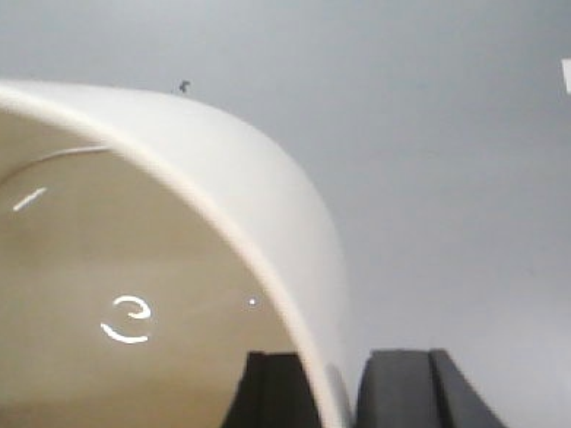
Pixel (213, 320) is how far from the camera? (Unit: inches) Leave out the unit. 6.6
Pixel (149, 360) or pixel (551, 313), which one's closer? pixel (149, 360)
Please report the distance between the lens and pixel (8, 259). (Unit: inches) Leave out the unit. 6.7
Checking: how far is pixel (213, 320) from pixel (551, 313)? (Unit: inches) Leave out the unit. 39.5
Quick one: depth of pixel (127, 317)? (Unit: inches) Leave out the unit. 6.8
